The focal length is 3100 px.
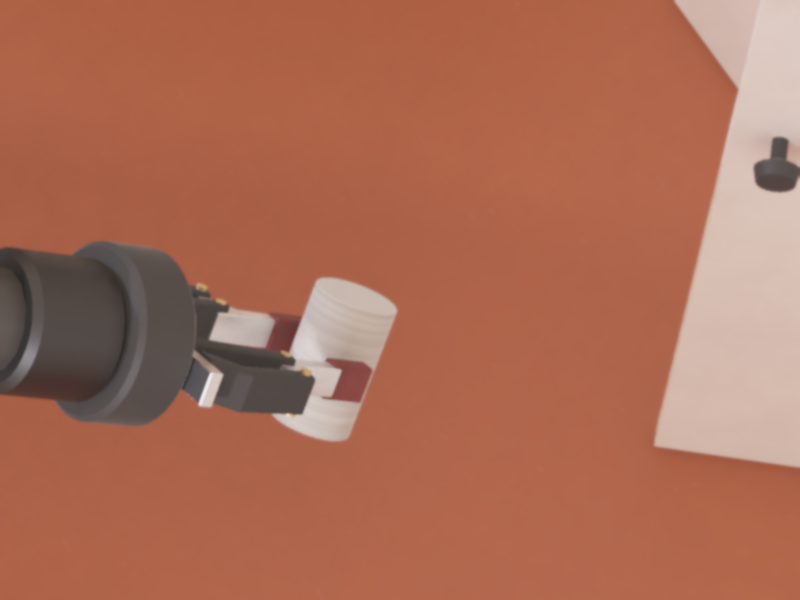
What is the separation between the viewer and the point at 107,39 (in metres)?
2.399

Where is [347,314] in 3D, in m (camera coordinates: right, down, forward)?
(-0.021, 0.006, 1.253)

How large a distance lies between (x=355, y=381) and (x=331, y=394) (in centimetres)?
1.2

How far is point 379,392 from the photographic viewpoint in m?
2.285

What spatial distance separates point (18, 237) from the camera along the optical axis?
2331 mm

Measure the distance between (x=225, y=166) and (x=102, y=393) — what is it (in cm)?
118.1

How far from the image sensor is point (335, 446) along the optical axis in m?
2.267

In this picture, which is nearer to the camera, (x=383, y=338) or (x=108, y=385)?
(x=108, y=385)

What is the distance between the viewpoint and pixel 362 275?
7.619ft

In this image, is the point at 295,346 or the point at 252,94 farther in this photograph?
the point at 252,94

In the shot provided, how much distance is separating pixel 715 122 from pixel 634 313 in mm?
173

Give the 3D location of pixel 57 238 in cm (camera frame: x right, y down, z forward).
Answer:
(-25.8, -4.6, 233.1)

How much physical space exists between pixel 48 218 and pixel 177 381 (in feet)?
3.838

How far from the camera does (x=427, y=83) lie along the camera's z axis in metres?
2.387

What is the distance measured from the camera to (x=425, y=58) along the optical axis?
239.6 cm

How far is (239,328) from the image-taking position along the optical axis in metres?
1.266

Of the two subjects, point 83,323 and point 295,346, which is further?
point 295,346

